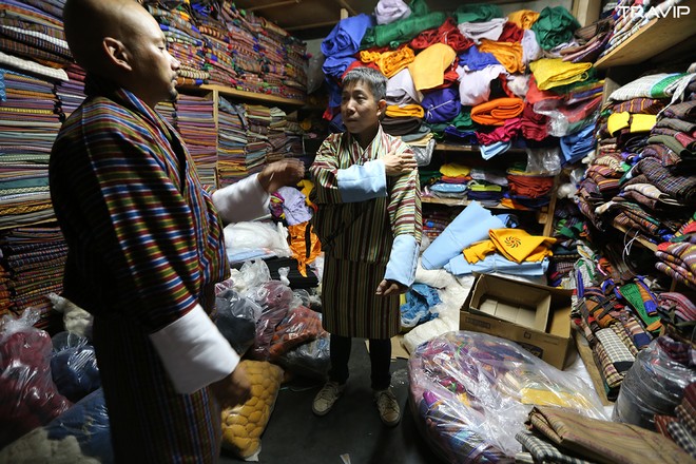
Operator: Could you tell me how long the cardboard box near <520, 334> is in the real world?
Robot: 57 cm
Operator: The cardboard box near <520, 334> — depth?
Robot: 202 cm
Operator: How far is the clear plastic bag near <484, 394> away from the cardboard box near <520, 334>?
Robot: 49 cm
